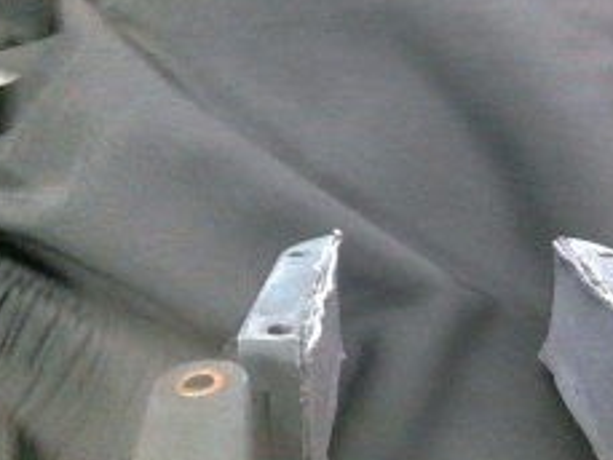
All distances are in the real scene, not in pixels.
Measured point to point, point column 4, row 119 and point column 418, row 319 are 140 mm apart.
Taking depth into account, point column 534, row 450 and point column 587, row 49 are 119 mm apart.
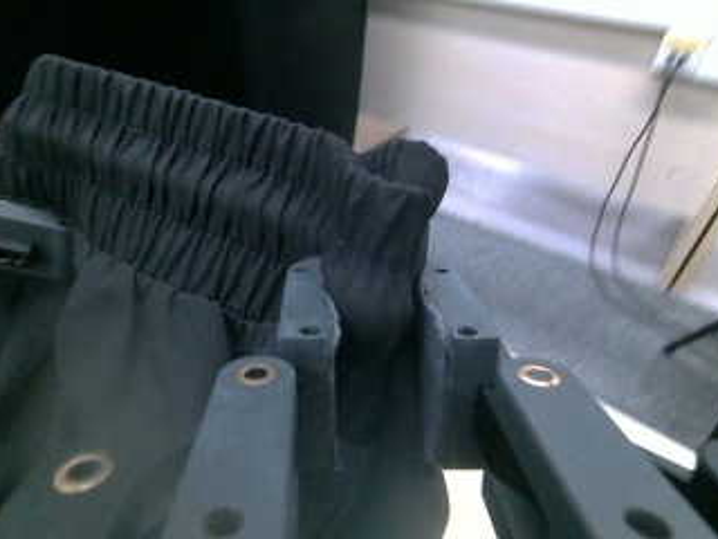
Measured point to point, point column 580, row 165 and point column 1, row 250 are 1508 mm apart.
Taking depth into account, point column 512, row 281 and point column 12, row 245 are 1440 mm apart.
